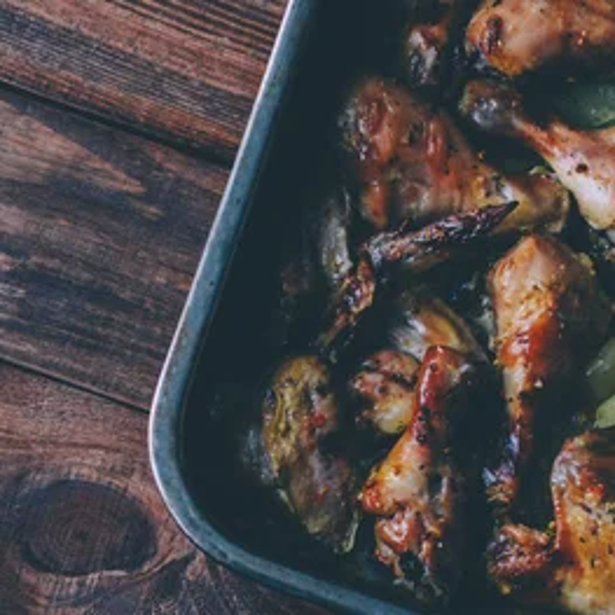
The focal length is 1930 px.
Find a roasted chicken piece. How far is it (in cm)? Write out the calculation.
Pixel: (539, 344)
Endpoints: (508, 513), (557, 242)
Apparent size = √((557 − 508)² + (513 − 242)²) = 275 px
Real size ≈ 10.5 cm
Distance from the camera = focal length × real size / apparent size = 1930 × 10.5 / 275 = 73.7 cm
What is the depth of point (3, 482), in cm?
83.1
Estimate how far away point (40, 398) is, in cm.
83.2
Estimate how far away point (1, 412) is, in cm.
83.2
